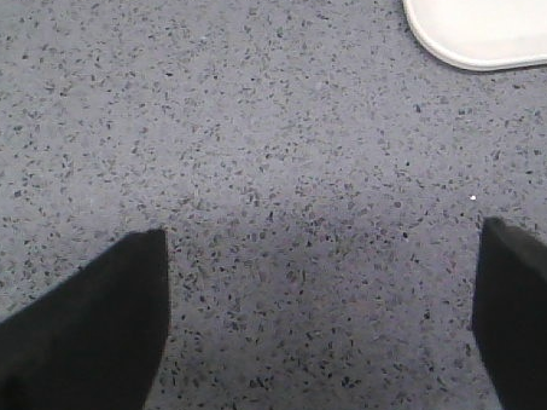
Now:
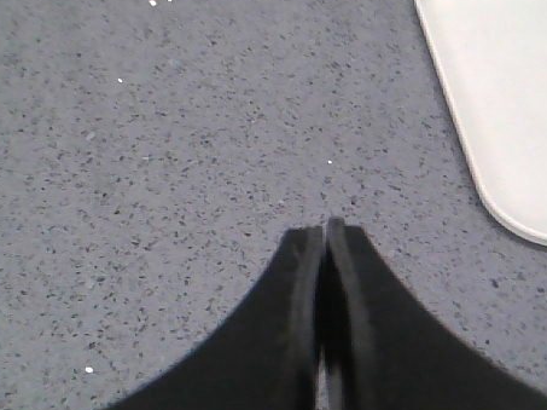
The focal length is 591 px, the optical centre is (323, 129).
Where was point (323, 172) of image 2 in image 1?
[246, 3]
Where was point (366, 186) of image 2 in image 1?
[293, 17]
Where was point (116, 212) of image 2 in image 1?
[24, 56]
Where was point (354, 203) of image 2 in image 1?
[280, 36]
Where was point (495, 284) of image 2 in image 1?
[419, 110]
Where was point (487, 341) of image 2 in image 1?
[407, 163]
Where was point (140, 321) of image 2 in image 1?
[65, 167]
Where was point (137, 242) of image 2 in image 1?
[51, 88]
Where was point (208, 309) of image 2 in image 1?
[134, 151]
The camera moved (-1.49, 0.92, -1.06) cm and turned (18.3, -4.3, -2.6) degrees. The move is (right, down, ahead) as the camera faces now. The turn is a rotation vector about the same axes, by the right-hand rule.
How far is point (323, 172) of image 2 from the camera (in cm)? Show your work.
Same point in image 1: (246, 3)
Lens distortion: small
Without the rotation = (246, 3) rotated by (-18.3, 4.3, 2.6) degrees = (293, 192)
Disparity in x = 293 - 323 = -30 px
Pixels from centre = 293 - 323 = -30 px
Depth = (focal length · move right - pixels from centre · move ahead) / disparity = (591 · (-1.49) - (-30) · (-1.06)) / (-30) = (-880.59 - 31.8) / (-30) = -912.39 / (-30) = 30.4 cm
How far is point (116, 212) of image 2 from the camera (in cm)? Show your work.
Same point in image 1: (24, 56)
Lens distortion: small
Without the rotation = (24, 56) rotated by (-18.3, 4.3, 2.6) degrees = (75, 234)
Disparity in x = 75 - 116 = -41 px
Pixels from centre = 75 - 323 = -248 px
Depth = (focal length · move right - pixels from centre · move ahead) / disparity = (591 · (-1.49) - (-248) · (-1.06)) / (-41) = (-880.59 - 262.88) / (-41) = -1143.47 / (-41) = 27.9 cm
